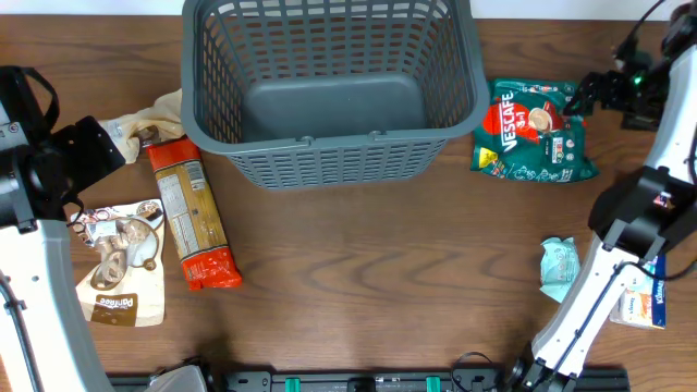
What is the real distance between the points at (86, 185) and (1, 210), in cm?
19.2
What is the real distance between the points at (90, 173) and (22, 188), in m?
0.19
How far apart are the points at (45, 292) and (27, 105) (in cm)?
18.0
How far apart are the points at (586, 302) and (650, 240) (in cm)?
11.2
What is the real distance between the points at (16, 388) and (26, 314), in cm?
5.4
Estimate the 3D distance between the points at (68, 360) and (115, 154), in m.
0.28
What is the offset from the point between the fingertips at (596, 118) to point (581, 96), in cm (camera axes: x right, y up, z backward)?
-4.5, 3.0, 3.9
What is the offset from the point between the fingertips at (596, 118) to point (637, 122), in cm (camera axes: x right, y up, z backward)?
2.4, -2.0, 8.3
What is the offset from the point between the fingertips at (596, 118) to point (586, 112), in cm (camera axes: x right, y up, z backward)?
-5.5, -0.4, 8.0
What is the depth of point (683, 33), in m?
0.62
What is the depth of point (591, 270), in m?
0.64
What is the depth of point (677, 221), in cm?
60.1
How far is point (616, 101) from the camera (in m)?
0.76
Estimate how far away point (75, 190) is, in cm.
55.2
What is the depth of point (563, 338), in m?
0.67
